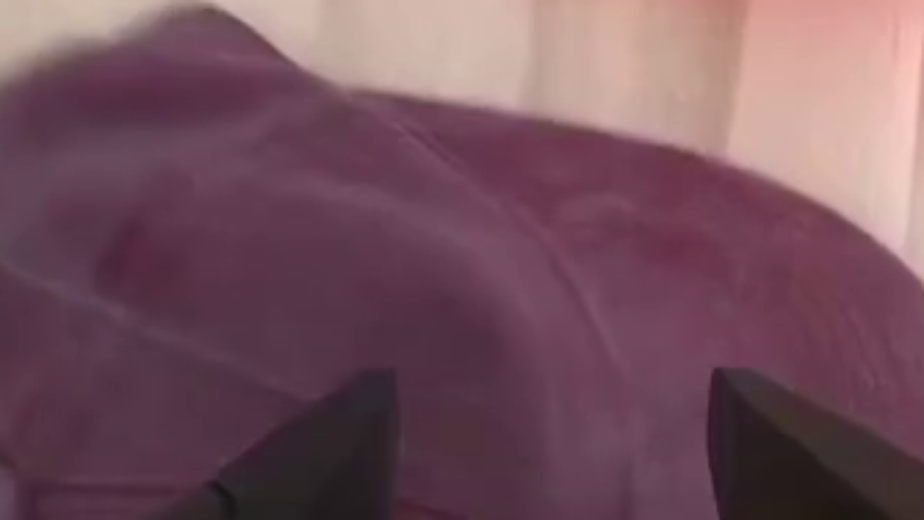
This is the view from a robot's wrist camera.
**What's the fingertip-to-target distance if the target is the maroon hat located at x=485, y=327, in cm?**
6.2 centimetres

